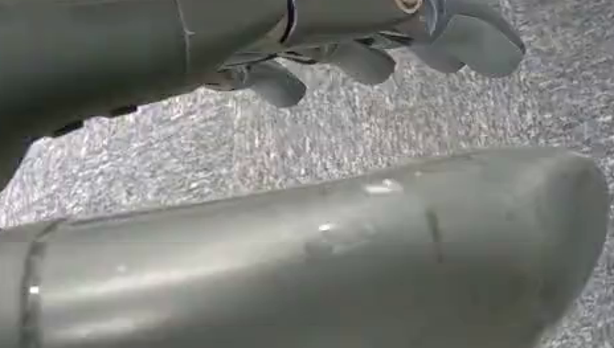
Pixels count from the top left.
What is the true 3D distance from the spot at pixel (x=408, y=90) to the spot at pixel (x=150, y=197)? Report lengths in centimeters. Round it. ~42 centimeters
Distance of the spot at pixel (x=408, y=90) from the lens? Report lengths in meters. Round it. ~0.71 meters
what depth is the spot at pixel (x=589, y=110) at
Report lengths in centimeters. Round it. ~59 centimeters
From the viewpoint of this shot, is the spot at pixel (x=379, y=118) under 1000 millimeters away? Yep
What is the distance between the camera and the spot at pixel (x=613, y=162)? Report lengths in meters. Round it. ~0.55 meters
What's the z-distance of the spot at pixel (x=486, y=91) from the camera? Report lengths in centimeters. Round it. ~66 centimeters
